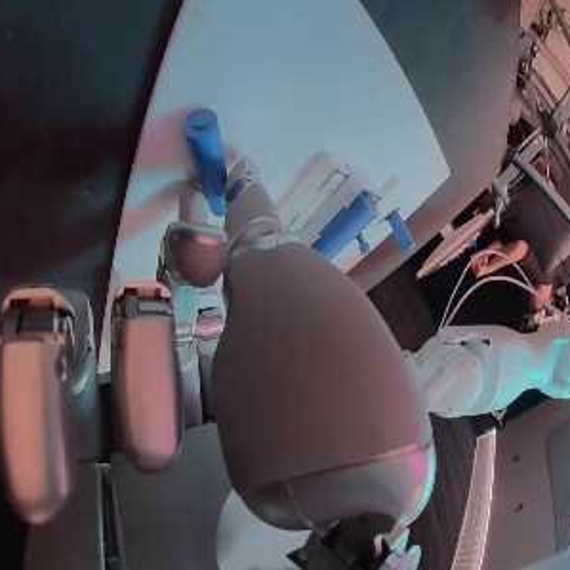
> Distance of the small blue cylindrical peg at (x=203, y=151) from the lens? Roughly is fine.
10 cm.
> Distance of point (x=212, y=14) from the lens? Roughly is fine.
7 cm.
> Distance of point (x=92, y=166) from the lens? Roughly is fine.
8 cm.
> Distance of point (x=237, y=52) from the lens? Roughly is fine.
8 cm.
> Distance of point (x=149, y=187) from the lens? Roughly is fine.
11 cm.
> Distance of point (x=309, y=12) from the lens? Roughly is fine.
8 cm.
